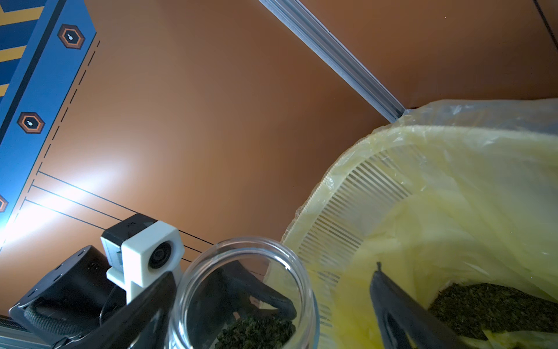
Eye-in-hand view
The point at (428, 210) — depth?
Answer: About 23.9 cm
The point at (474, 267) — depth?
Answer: About 27.2 cm
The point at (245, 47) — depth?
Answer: About 51.7 cm
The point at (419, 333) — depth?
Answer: About 6.6 cm
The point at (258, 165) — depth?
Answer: About 59.0 cm
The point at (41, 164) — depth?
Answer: About 45.4 cm
